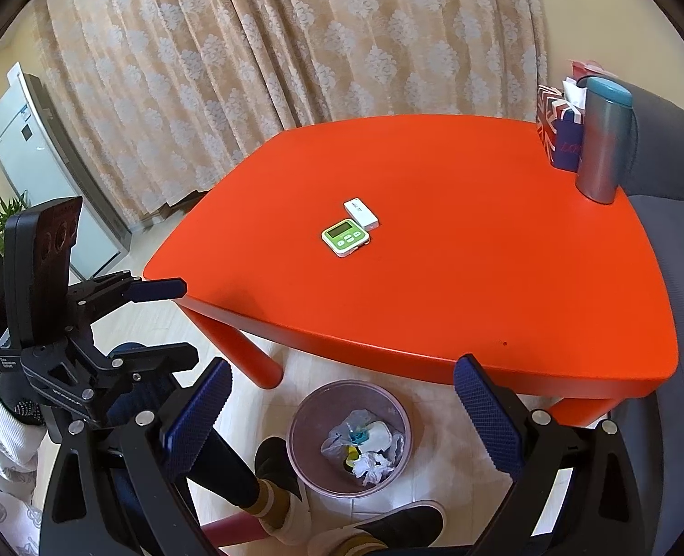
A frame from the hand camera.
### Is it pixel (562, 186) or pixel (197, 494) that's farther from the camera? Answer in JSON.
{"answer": "pixel (197, 494)"}

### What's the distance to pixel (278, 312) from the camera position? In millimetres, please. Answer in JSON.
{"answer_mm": 260}

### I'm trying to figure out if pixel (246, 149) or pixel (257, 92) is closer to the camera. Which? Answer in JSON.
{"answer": "pixel (257, 92)"}

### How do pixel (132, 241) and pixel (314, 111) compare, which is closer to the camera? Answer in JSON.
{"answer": "pixel (314, 111)"}

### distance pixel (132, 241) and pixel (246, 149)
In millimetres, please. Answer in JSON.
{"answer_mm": 1368}

